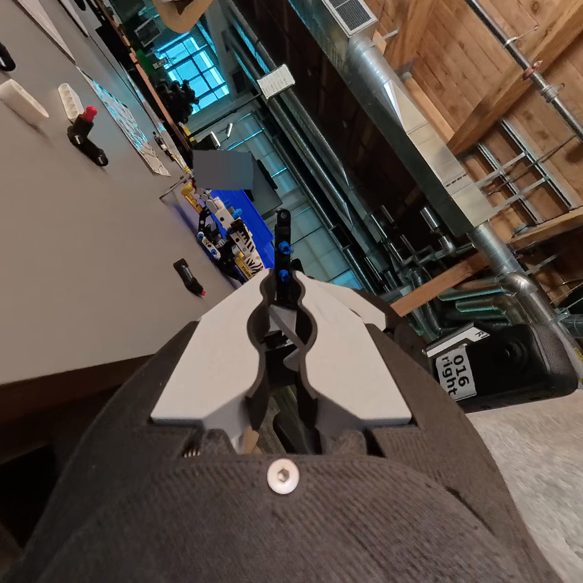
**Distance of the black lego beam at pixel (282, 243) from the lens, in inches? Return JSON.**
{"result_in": 5.7}

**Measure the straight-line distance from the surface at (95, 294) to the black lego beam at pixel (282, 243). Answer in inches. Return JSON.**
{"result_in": 3.4}

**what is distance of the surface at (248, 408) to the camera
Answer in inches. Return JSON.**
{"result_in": 2.7}

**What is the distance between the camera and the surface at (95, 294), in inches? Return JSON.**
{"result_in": 3.8}

